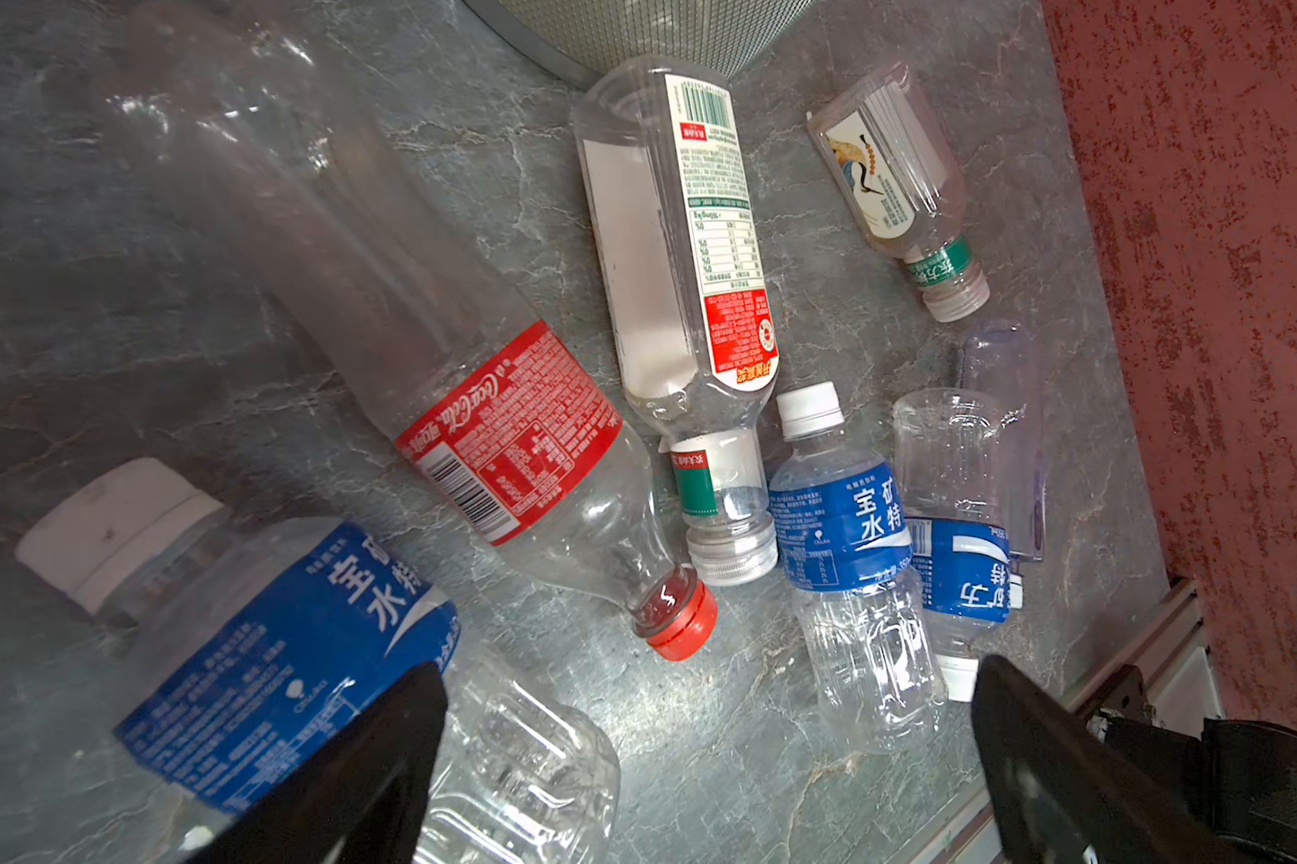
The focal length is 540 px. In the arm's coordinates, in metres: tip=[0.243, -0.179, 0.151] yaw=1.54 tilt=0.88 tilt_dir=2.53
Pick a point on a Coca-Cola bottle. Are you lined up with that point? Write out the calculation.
Coca-Cola bottle: pixel (512, 440)
Spot straight below the gripper: (499, 600)
Offset right in the picture ≈ -0.016 m (measured in the arm's xy plane; from this camera angle, the point appears right of the landing spot)
Offset up in the picture ≈ 0.051 m
Picture right, in the arm's axes = (cos(yaw), sin(yaw)) = (cos(1.54), sin(1.54)) = (0.031, 1.000)
Picture up, in the arm's axes = (-sin(yaw), cos(yaw)) = (-1.000, 0.031)
Move = offset right · picture right + offset up · picture up = -0.016 · (0.031, 1.000) + 0.051 · (-1.000, 0.031) = (-0.051, -0.014) m
Target = tip + move = (0.243, -0.179) + (-0.051, -0.014) = (0.192, -0.193) m
Length of the move = √((-0.051)² + (-0.014)²) = 0.053 m
Lined up (within 0.02 m)? 0.053 ≥ 0.02, so no
